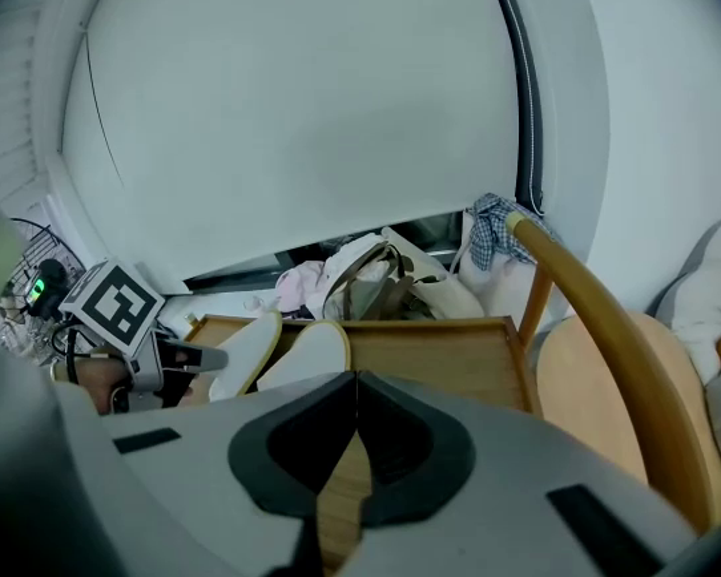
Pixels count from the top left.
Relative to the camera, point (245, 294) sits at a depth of 106 cm.
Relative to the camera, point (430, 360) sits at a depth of 23 cm.
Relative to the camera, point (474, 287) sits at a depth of 55 cm.
